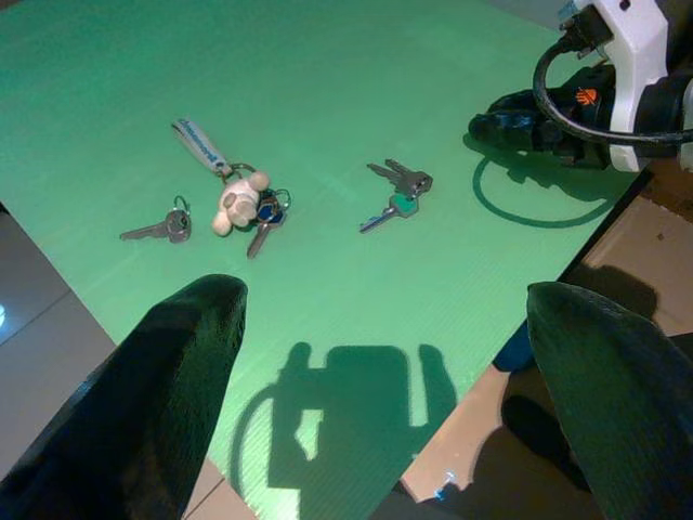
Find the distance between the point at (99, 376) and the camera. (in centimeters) about 6.4 centimeters
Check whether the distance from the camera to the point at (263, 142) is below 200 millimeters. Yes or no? no
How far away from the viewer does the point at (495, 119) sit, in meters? about 0.326 meters
